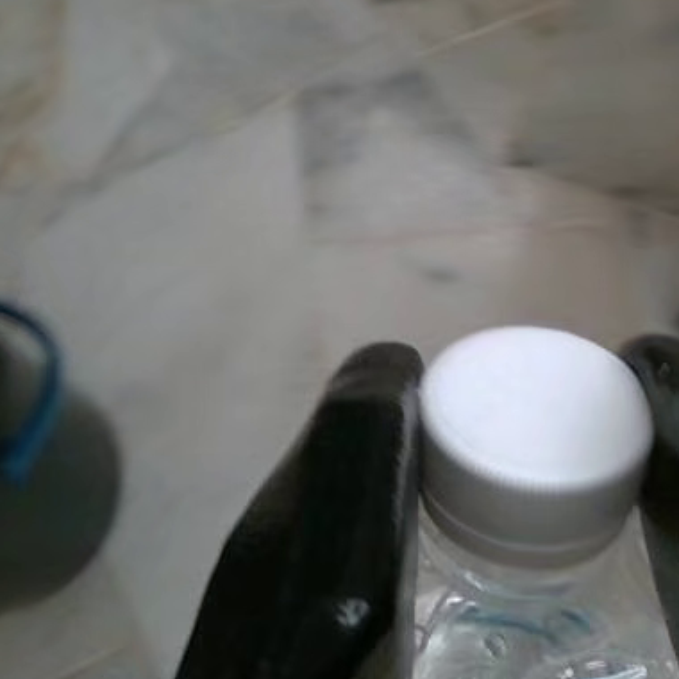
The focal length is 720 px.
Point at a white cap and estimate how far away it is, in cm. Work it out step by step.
Location: (535, 415)
Edges: (536, 327), (536, 565)
Apparent size = 565 - 327 = 238 px
Actual size ≈ 2.9 cm
Distance from the camera = focal length × actual size / apparent size = 720 × 2.9 / 238 = 8.8 cm
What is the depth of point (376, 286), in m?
0.807
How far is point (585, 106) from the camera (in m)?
0.859
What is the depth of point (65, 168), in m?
0.817
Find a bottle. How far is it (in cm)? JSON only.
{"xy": [535, 538], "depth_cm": 8.2}
